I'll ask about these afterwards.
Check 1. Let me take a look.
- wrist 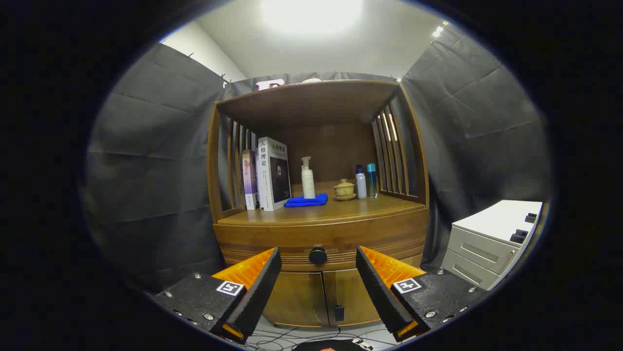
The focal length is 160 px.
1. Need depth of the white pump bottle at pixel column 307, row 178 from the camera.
54.9cm
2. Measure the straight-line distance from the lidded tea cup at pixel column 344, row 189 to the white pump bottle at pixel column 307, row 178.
13.2cm
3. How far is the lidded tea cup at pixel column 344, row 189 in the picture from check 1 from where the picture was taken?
52.7cm
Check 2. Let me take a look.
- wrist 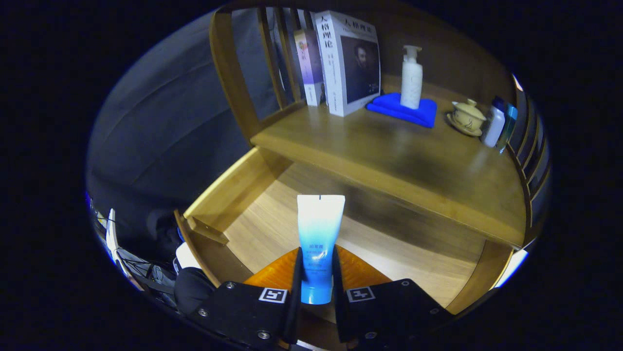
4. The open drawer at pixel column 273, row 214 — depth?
27.3cm
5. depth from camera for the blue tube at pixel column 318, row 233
12.5cm
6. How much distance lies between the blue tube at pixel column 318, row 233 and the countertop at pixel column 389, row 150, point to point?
14.5cm
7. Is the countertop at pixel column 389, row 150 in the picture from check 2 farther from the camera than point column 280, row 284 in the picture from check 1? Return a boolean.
False
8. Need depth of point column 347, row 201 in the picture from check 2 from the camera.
27.2cm
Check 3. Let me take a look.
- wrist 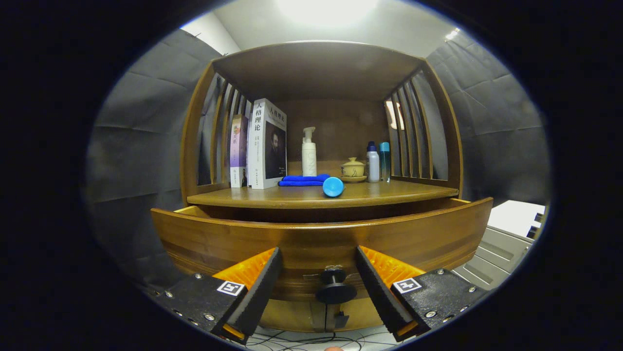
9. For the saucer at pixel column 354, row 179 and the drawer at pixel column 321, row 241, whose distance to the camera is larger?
The saucer
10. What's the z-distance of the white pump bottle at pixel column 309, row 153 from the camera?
44.4cm
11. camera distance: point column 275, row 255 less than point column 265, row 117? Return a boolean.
True
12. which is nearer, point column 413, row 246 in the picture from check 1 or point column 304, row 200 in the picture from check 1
Point column 413, row 246 in the picture from check 1
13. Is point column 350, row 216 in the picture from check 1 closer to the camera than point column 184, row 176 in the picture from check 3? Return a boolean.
False
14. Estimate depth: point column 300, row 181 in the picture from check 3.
40.2cm
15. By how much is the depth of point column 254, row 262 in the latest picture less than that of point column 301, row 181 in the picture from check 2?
20.4cm
